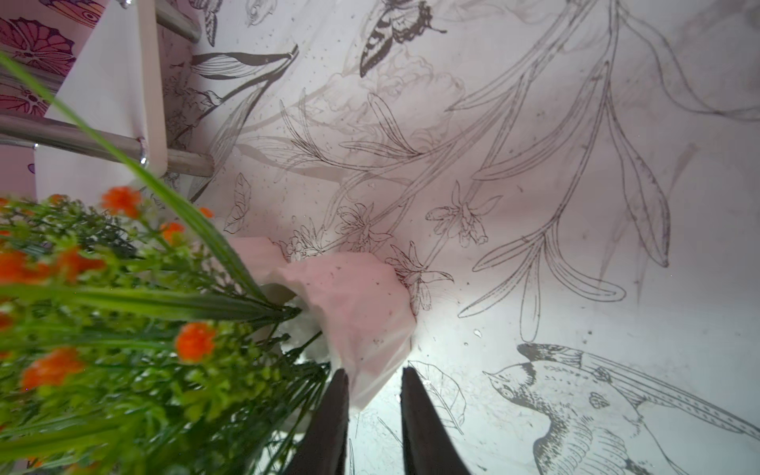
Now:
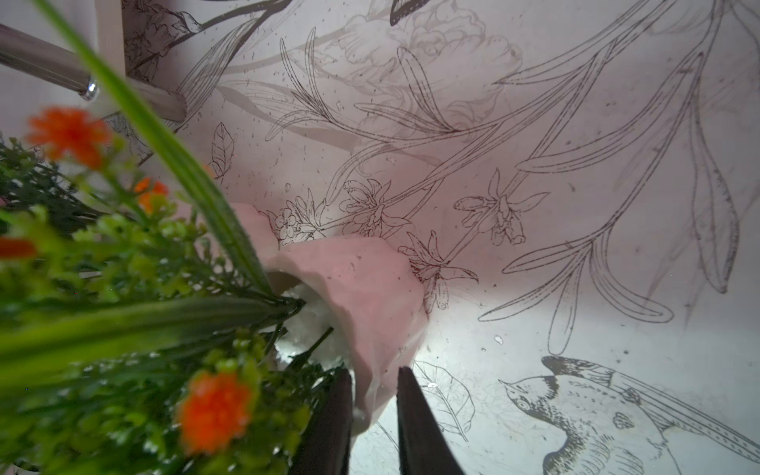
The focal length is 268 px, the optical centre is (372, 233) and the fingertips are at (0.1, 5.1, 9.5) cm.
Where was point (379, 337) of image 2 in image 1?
[353, 330]
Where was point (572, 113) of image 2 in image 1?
[511, 126]
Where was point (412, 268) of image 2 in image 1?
[398, 276]
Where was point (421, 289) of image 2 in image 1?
[406, 294]
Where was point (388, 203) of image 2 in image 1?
[373, 222]
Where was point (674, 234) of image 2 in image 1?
[613, 218]
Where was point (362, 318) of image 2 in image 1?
[337, 314]
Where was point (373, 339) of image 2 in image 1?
[347, 331]
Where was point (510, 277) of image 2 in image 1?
[479, 274]
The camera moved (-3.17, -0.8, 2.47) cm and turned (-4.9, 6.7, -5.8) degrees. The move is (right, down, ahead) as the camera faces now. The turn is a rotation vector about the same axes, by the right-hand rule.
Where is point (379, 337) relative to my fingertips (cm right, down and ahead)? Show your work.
Match in image 1: (353, 330)
Lens distortion: small
With the camera's turn undone = (353, 330) rotated by (4.9, -6.7, 5.8) degrees = (314, 302)
Shift in x = 314 − 379 = -65 px
Pixels from centre = 314 − 372 = -58 px
Depth = (focal length × move right − pixels from centre × move ahead) / shift = (268 × (-3.17) − (-58) × 2.47) / (-65) = (-849.56 − (-143.26)) / (-65) = -706.3 / (-65) = 10.9 cm
Right of the camera ≈ 0.3 cm
Down from the camera ≈ 4.0 cm
From the fingertips = (right, down, depth) − fingertips = (0.3, 4.0, 10.9) − (0.1, 5.1, 9.5) = (0.2, -1.1, 1.4) cm
Is that point where the fingertips would close? no
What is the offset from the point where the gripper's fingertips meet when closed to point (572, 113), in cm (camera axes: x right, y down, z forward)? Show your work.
Match in image 1: (511, 126)
Lens distortion: small
With the camera's turn undone = (511, 126) rotated by (4.9, -6.7, 5.8) degrees = (488, 118)
Shift in x = 488 − 572 = -84 px
Pixels from centre = 488 − 372 = 116 px
Depth = (focal length × move right − pixels from centre × move ahead) / shift = (268 × (-3.17) − 116 × 2.47) / (-84) = (-849.56 − 286.52) / (-84) = -1136.08 / (-84) = 13.5 cm
Right of the camera ≈ 10.1 cm
Down from the camera ≈ -5.7 cm
From the fingertips = (right, down, depth) − fingertips = (10.1, -5.7, 13.5) − (0.1, 5.1, 9.5) = (10.0, -10.8, 4.0) cm
Is that point where the fingertips would close? no
